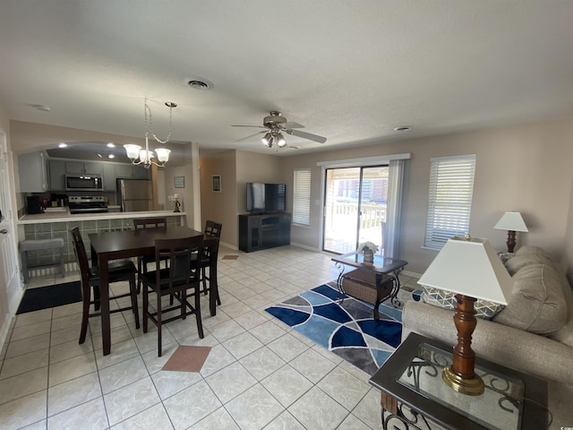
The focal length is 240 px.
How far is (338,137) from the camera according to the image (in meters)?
4.06

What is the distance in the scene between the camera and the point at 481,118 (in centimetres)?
291

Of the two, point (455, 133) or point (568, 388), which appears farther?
point (455, 133)

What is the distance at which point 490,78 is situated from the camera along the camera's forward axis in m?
1.88

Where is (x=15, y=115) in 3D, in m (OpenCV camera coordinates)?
(-3.50, -1.29, 3.07)

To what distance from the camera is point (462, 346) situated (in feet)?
3.69

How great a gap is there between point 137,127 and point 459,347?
4.38m

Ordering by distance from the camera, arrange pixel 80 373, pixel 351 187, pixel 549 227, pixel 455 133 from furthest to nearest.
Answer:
pixel 351 187 > pixel 455 133 > pixel 549 227 > pixel 80 373

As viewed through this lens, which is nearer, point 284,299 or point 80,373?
point 80,373

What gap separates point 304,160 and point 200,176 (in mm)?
3160

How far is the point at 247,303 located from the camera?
3.11m

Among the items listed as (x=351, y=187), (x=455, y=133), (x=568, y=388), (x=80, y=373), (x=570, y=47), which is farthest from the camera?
(x=351, y=187)

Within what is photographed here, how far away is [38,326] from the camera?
248 cm

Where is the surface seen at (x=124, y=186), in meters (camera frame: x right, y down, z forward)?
(-4.58, -0.80, 6.72)

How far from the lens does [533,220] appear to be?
308cm

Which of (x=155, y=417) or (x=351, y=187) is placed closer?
(x=155, y=417)

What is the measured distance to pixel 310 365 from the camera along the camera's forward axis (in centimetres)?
204

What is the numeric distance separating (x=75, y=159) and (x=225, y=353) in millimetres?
7012

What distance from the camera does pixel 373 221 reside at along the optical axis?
16.3 ft

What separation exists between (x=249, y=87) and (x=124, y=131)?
287 cm

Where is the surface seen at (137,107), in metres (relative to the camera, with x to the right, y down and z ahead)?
(-1.69, -1.21, 2.68)

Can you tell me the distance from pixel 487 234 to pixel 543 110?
5.45 feet

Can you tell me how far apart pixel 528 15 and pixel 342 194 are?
13.9 feet
